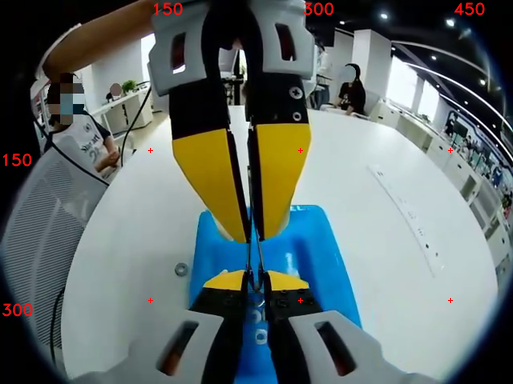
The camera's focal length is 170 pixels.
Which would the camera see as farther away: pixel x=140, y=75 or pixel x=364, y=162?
Pixel x=140, y=75
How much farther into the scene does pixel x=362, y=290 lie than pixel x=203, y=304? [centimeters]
Approx. 8.0 centimeters
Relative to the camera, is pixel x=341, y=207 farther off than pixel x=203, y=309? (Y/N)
Y
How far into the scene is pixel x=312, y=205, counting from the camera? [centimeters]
Approx. 16.7 centimeters
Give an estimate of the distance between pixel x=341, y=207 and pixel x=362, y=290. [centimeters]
Approx. 13.2 centimeters
